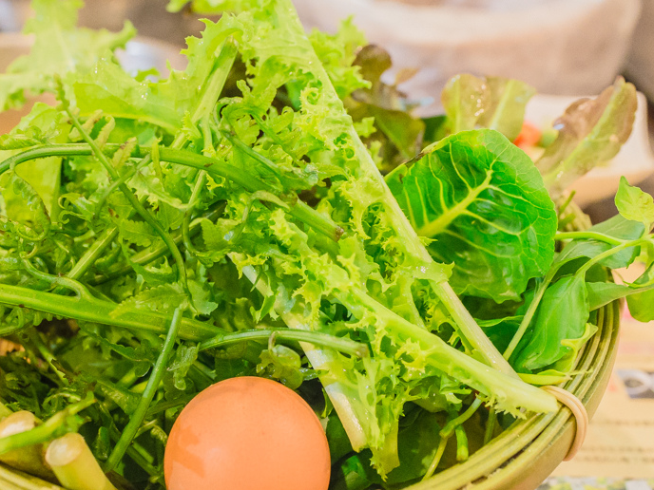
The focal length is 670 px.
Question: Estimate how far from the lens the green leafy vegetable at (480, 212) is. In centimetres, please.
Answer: 20.9 centimetres

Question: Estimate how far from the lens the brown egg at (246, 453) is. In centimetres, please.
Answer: 16.9 centimetres

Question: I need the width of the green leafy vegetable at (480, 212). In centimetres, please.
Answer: 5.0 centimetres

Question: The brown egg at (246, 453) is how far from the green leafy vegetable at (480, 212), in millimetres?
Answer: 105 millimetres

